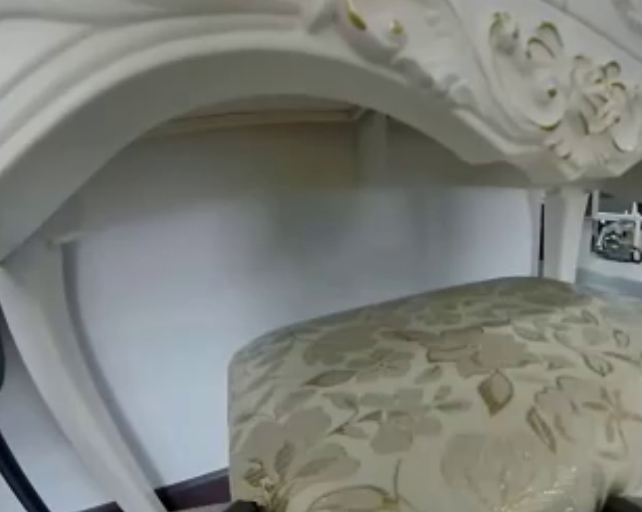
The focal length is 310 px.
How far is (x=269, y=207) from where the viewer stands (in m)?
0.51

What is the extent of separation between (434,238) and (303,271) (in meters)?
0.25

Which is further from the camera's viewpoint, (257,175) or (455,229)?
(455,229)

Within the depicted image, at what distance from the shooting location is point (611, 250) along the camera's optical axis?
3552mm

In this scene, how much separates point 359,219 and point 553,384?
1.541 feet

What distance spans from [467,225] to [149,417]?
2.224 feet

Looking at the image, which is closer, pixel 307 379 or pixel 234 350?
pixel 307 379

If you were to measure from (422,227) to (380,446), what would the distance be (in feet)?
1.72

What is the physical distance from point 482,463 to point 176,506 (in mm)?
663

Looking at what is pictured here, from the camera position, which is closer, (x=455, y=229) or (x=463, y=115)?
(x=463, y=115)

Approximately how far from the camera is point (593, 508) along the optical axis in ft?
0.17

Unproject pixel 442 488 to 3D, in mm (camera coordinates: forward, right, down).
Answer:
(71, 32, 68)

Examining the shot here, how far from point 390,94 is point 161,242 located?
1.471ft

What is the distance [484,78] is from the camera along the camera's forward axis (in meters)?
0.11

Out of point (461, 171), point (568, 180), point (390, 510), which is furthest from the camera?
point (461, 171)

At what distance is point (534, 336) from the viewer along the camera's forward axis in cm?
11.7

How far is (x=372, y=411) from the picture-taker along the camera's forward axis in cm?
10.4

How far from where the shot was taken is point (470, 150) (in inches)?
5.38

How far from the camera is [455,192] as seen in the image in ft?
1.91

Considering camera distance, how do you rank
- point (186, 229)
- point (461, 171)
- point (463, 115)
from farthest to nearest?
point (461, 171) > point (186, 229) > point (463, 115)

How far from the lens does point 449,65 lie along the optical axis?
105 mm

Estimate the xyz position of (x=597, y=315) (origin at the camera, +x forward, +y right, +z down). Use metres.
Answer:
(0.121, 0.142, 0.023)

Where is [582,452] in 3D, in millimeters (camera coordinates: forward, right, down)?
(64, 83, 62)
